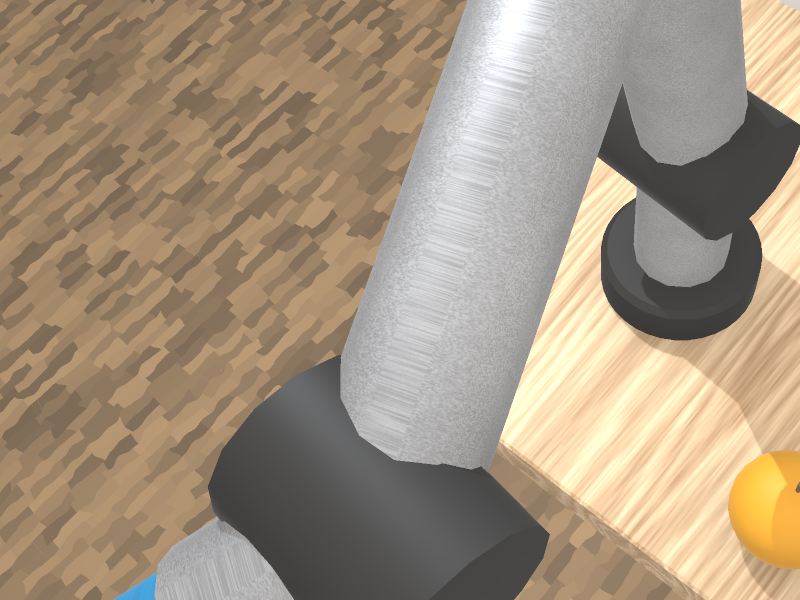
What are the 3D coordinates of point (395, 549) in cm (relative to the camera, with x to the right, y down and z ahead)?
(-0.1, 7.0, 30.9)

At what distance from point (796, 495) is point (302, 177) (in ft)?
4.474

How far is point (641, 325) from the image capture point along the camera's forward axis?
2.258 ft

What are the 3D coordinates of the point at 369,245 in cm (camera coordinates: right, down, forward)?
(-4.9, -8.7, 176.0)

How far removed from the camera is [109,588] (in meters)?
1.541

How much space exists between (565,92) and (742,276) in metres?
0.372

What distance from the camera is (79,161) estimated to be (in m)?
1.944

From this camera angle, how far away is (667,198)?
57.6 cm

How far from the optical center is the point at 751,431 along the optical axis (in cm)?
65.5

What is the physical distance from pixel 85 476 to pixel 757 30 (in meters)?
1.196

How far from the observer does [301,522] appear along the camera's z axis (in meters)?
0.323

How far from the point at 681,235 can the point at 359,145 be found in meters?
1.282

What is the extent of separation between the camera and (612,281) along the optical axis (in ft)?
2.242

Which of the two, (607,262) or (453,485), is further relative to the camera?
(607,262)

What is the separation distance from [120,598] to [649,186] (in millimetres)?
348

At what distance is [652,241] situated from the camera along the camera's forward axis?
0.643 metres

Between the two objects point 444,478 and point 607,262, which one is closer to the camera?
point 444,478

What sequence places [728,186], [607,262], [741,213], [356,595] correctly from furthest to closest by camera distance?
[607,262]
[741,213]
[728,186]
[356,595]

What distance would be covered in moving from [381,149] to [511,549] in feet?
5.132

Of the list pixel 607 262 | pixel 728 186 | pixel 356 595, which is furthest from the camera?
pixel 607 262

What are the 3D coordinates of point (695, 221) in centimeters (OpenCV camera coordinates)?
(15.3, -4.1, 56.9)

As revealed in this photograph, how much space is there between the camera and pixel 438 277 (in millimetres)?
331

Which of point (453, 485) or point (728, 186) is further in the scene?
point (728, 186)
